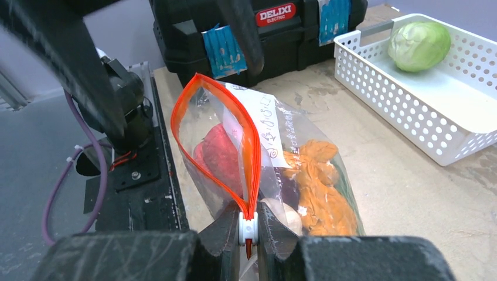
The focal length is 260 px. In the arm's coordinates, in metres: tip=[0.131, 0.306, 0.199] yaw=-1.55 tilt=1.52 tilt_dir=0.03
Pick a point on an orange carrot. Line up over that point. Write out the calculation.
Orange carrot: at (319, 187)
Where the gripper would land: (248, 206)
Offset right in the picture ≈ 0.053 m
Offset up in the picture ≈ 0.049 m
Picture right, in the arm's axes = (cos(yaw), sin(yaw)) = (cos(-1.55), sin(-1.55)) = (0.021, -1.000)
Picture up, in the arm's axes = (-sin(yaw), cos(yaw)) = (1.000, 0.021)
Move = offset right × picture right + offset up × picture up = 0.053 × (0.021, -1.000) + 0.049 × (1.000, 0.021) = (0.050, -0.052) m
Goal = tip + move = (0.131, 0.306) + (0.050, -0.052) = (0.181, 0.254) m
Length of the move = √(0.050² + (-0.052)²) = 0.072 m
Lined up before moving (within 0.02 m)? 0.072 ≥ 0.02, so no
